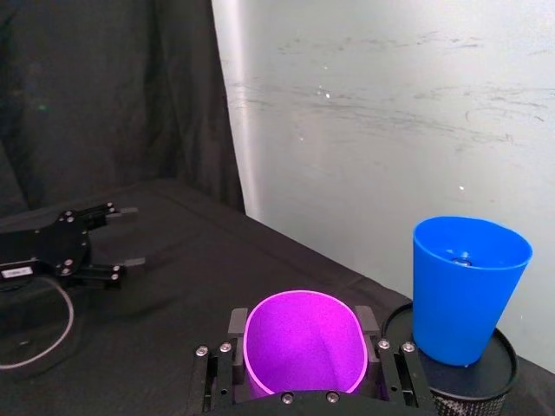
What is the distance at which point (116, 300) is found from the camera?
1.426 ft

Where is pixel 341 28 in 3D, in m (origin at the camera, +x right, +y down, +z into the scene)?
(0.132, -0.370, 0.695)

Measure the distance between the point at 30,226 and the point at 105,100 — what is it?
317 millimetres

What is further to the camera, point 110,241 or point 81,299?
point 110,241

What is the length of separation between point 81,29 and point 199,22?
0.266 meters

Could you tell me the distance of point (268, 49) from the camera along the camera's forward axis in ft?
2.845

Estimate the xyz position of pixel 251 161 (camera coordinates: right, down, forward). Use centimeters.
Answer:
(-8.1, -14.8, 107.8)

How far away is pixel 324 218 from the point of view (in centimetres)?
91.6

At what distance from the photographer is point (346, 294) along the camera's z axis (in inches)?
16.70

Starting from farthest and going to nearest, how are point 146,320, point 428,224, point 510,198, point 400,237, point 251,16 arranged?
point 251,16, point 400,237, point 510,198, point 146,320, point 428,224

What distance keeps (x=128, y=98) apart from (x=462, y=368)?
82.9cm

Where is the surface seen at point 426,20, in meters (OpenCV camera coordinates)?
(0.253, -0.319, 0.572)

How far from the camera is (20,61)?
2.199 ft

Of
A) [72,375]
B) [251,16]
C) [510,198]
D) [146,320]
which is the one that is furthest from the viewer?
[251,16]

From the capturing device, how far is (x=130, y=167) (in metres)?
0.848

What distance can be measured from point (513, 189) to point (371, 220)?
0.984 ft

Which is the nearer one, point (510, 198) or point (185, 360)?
point (185, 360)

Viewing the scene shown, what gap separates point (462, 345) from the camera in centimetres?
20.4

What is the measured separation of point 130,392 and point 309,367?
229mm

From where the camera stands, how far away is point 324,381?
0.167m

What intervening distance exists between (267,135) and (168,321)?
68.3cm

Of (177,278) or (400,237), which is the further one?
(400,237)

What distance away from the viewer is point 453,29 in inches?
21.52
